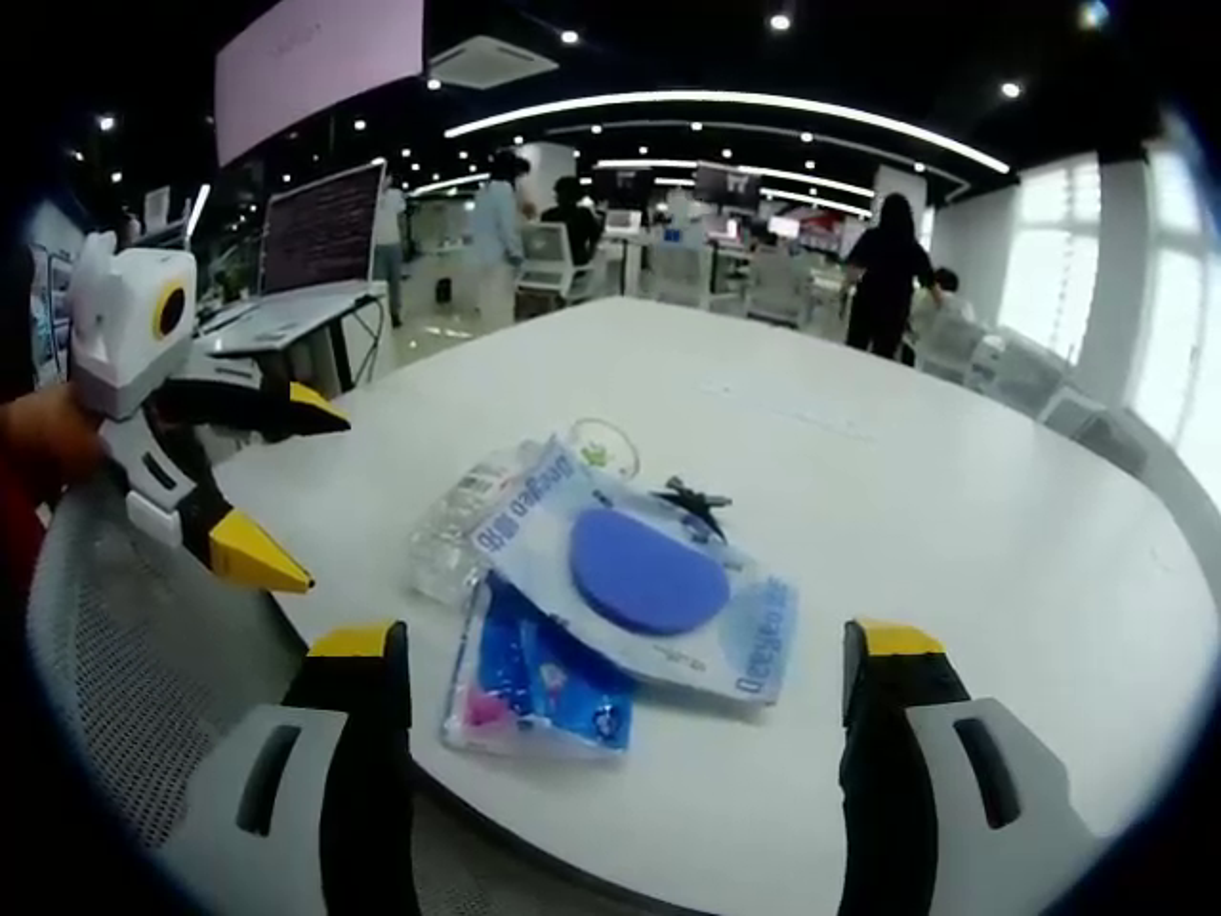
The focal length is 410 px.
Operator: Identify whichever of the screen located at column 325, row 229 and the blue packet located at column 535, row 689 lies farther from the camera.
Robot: The screen
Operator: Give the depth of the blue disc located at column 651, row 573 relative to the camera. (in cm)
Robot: Approximately 24.6 centimetres
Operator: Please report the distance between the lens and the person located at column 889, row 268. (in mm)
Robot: Approximately 1721 millimetres
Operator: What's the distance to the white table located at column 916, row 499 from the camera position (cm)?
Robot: Approximately 38.0 centimetres
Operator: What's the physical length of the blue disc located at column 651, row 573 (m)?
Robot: Approximately 0.101 metres
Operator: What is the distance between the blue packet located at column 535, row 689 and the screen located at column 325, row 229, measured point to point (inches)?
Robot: Approximately 31.7 inches
